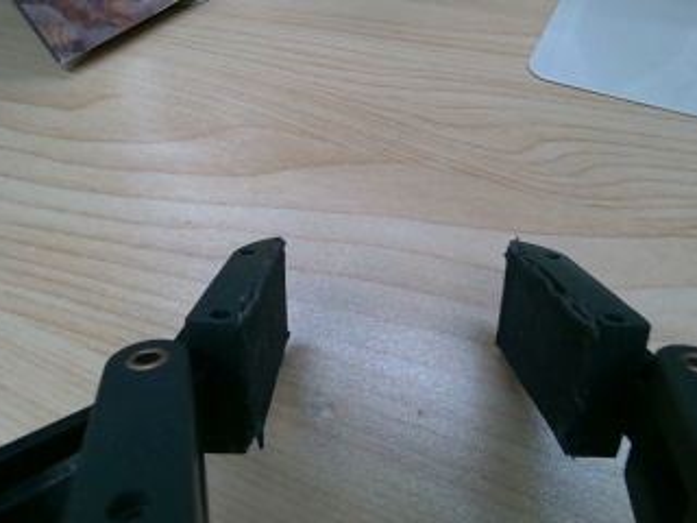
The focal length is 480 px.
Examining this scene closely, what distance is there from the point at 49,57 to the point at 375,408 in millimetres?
191

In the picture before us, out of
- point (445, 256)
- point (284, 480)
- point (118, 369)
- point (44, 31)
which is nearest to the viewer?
point (118, 369)

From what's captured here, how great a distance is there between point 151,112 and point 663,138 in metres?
0.170

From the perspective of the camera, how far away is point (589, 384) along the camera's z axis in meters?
0.068

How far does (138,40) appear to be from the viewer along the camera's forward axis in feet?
0.640

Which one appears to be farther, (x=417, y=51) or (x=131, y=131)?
(x=417, y=51)

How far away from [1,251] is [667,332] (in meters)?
0.173

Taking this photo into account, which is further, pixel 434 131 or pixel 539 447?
pixel 434 131

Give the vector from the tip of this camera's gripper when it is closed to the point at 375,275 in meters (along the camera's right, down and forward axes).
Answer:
(-0.004, -0.003, 0.009)

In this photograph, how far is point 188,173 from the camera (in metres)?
0.147

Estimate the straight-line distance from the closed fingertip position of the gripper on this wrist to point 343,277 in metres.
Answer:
0.015

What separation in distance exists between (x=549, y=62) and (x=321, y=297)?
0.127 metres

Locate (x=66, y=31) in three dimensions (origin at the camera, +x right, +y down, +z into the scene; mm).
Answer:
(-106, -86, 178)

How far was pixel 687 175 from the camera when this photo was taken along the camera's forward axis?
13.7 cm

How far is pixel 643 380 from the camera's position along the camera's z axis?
0.218 ft

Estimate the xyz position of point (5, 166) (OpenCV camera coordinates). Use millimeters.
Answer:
(-110, -30, 153)

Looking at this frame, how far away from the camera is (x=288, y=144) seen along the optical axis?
6.02 inches

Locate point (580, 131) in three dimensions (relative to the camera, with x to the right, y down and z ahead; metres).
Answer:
(0.075, -0.042, 0.150)

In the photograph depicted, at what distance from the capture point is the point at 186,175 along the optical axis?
0.146 meters

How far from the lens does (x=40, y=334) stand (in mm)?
116

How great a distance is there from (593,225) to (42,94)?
0.634 ft

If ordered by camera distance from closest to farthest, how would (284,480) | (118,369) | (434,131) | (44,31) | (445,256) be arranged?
(118,369)
(284,480)
(445,256)
(434,131)
(44,31)

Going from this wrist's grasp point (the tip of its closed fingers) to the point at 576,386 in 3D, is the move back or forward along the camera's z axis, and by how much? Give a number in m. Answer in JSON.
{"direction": "back", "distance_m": 0.043}

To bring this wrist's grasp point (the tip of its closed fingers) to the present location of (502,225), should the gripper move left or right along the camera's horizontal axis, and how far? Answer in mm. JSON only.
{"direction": "right", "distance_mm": 31}

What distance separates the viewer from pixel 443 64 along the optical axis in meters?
0.175

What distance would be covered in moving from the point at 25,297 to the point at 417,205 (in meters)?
0.107
